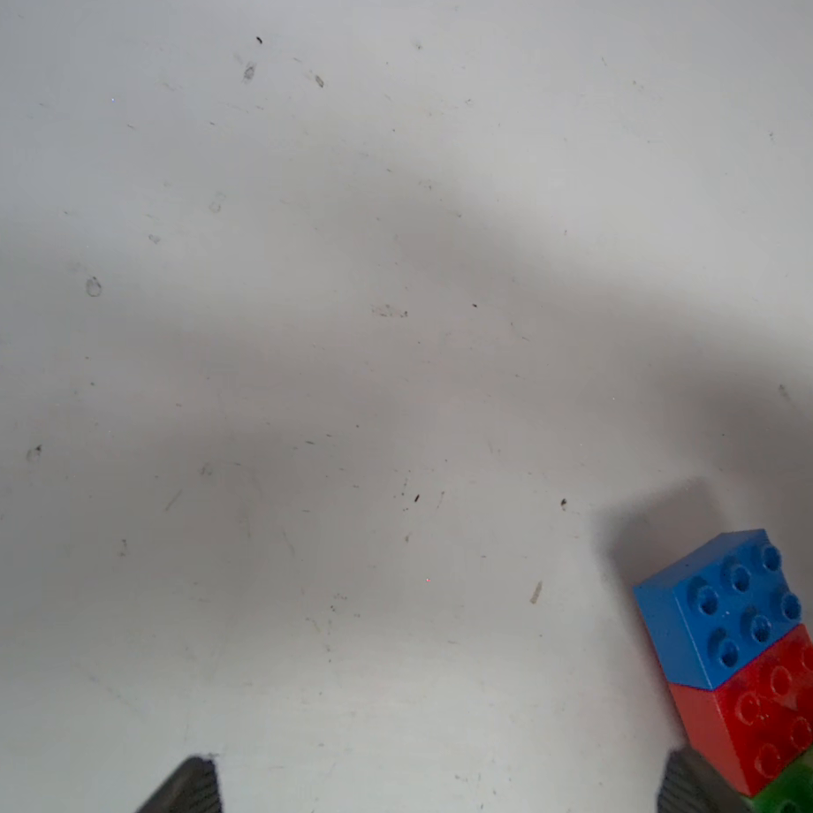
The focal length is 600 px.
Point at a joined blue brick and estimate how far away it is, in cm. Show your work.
Position in the image: (717, 604)
Edges: (655, 649), (782, 572)
Span in pixels = √((782 − 655)² + (649 − 572)²) = 149 px
Real span ≈ 5.2 cm
Depth = focal length × real span / span in pixels = 600 × 5.2 / 149 = 20.9 cm
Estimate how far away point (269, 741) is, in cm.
17.0
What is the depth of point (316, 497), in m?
0.190
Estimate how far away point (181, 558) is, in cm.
17.1
